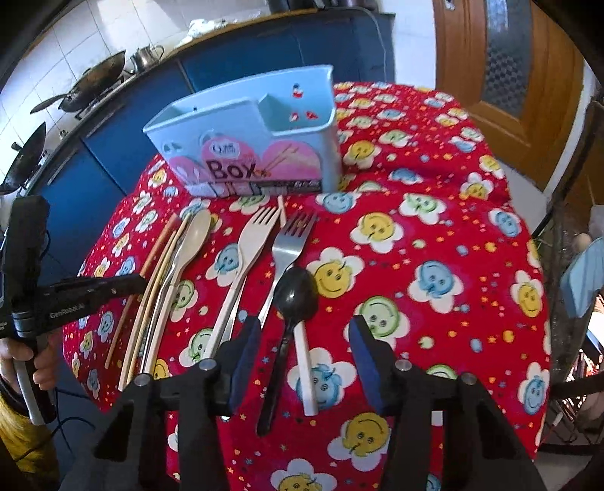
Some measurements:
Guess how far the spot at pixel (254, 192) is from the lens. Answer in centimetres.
22.5 cm.
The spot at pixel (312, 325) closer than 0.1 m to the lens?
No.
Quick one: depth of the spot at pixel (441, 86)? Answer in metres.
0.865 m.
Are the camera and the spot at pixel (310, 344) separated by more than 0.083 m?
Yes.
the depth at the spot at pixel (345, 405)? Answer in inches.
4.5 in.
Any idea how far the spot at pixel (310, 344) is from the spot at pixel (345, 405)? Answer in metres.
0.045 m.
